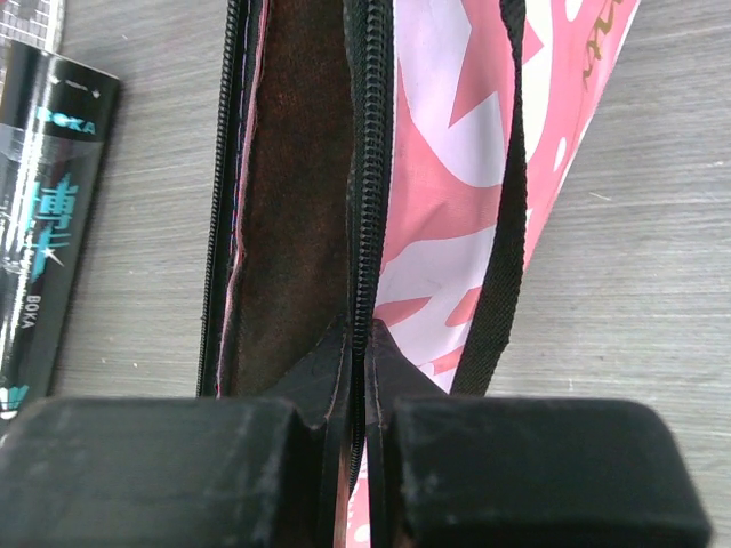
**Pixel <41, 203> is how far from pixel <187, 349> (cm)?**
14.9cm

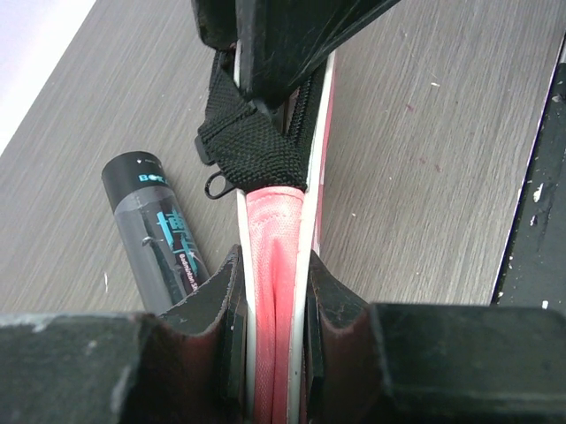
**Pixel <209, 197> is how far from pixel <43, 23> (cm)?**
48.5cm

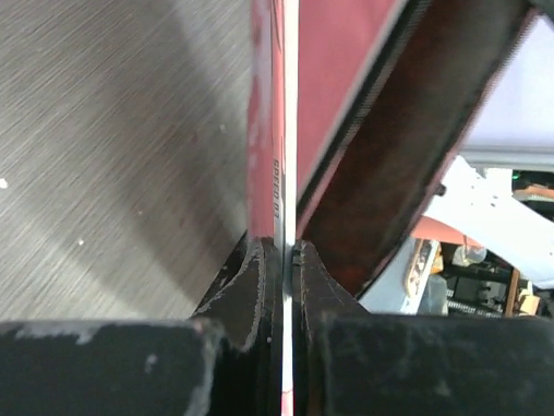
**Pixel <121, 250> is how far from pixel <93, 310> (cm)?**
4.5cm

